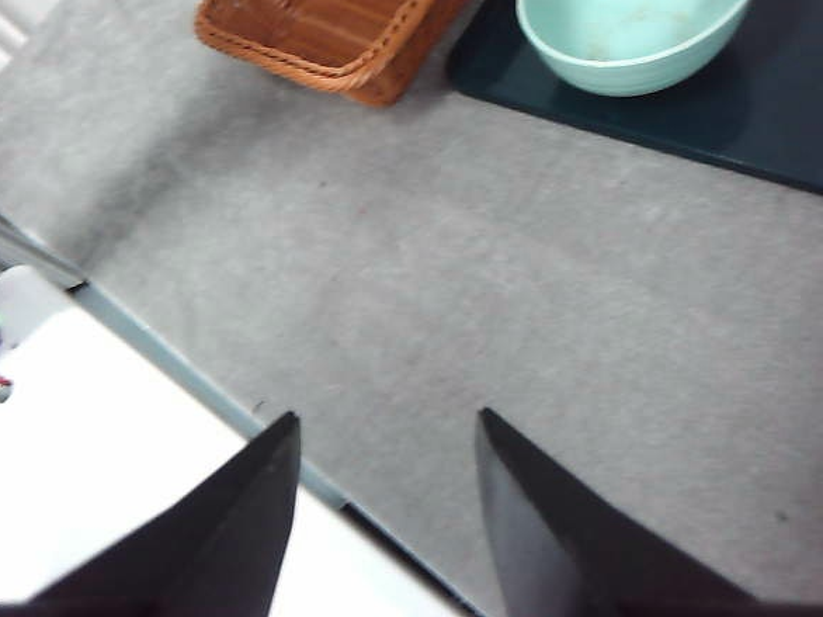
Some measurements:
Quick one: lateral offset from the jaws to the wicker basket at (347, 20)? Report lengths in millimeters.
29 left
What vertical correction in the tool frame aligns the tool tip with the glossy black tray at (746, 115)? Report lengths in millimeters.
31 up
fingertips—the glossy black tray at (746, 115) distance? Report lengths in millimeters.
308
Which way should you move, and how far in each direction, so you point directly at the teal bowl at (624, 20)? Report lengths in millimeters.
146 right and 79 up
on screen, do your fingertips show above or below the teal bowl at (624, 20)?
below
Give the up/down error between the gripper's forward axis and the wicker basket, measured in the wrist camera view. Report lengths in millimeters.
81 up
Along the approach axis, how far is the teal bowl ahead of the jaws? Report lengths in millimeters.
316
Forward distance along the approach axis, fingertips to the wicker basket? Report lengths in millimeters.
428
